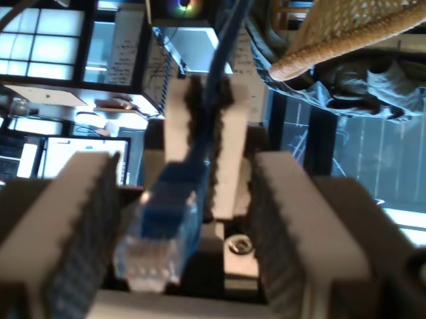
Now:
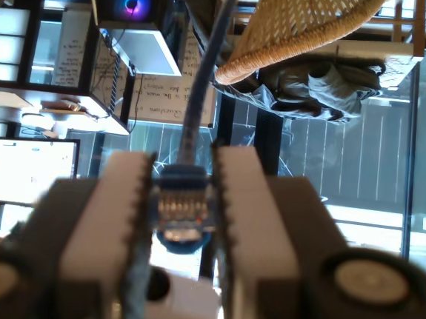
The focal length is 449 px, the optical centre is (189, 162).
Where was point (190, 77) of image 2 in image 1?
[240, 75]
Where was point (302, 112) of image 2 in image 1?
[360, 109]
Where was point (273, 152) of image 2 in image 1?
[326, 152]
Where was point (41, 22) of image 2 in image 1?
[95, 23]
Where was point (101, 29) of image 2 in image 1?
[153, 28]
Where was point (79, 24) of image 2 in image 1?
[132, 24]
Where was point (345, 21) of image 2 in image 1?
[413, 11]
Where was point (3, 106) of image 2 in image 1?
[58, 105]
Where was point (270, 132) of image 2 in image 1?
[324, 131]
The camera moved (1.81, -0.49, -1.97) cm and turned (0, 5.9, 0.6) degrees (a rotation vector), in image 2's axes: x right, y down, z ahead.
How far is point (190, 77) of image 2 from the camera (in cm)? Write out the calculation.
Match in image 1: (240, 75)
Lens distortion: small
Without the rotation = (240, 75) rotated by (0, -5.9, -0.6) degrees = (193, 75)
Disparity in x = 193 - 190 = 3 px, too small to triangulate
Depth: about 240.4 cm
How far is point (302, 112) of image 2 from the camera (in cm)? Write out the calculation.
Match in image 1: (360, 109)
Lens distortion: small
Without the rotation = (360, 109) rotated by (0, -5.9, -0.6) degrees = (308, 109)
Disparity in x = 308 - 302 = 6 px, too small to triangulate
Depth: about 202.1 cm
